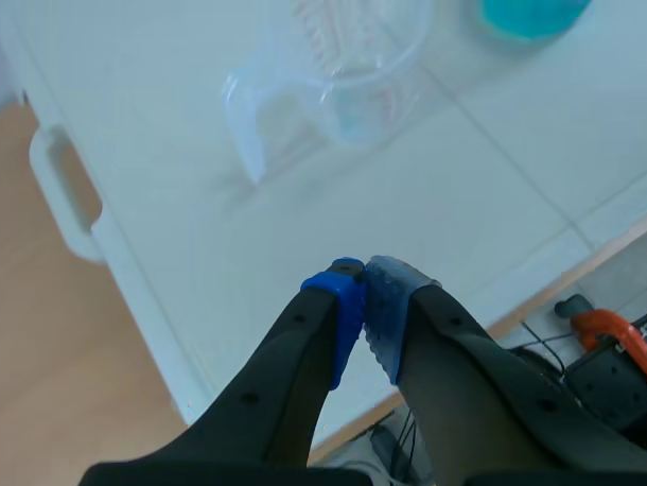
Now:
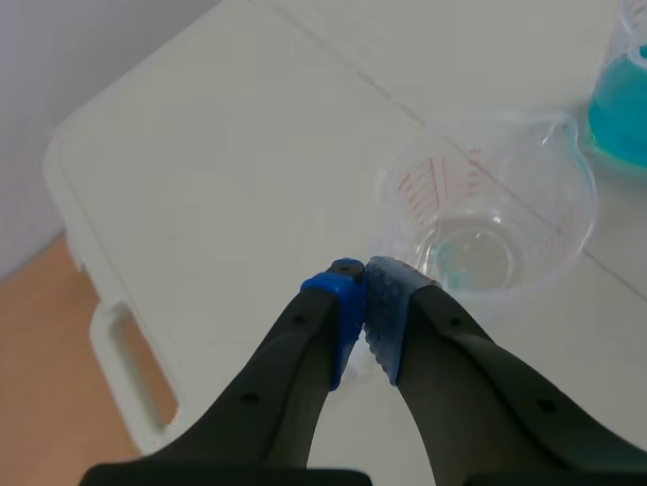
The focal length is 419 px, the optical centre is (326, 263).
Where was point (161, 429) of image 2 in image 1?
[89, 230]
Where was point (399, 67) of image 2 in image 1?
out of view
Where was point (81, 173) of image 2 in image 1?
[19, 7]
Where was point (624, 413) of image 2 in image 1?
[451, 217]
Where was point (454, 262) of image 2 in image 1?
[345, 100]
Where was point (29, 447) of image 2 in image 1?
out of view
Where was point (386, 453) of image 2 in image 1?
[268, 244]
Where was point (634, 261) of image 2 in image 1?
[487, 106]
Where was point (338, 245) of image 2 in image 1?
[252, 84]
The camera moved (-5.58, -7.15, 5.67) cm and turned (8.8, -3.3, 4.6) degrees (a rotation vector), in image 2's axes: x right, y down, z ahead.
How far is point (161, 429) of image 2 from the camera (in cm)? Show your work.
In image 1: (89, 230)
Lens distortion: small
Without the rotation = (89, 230) rotated by (-8.8, 3.3, -4.6) degrees = (120, 312)
Disparity in y = 312 − 429 = -117 px
Pixels from centre = 312 − 263 = 49 px
Depth = (focal length × move down − pixels from centre × move ahead) / disparity = (419 × (-7.15) − 49 × 5.67) / (-117) = (-2995.85 − 277.83) / (-117) = -3273.68 / (-117) = 28.0 cm
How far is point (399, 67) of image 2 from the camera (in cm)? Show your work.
In image 1: out of view, so can't triangulate
Depth ≈ 33.4 cm
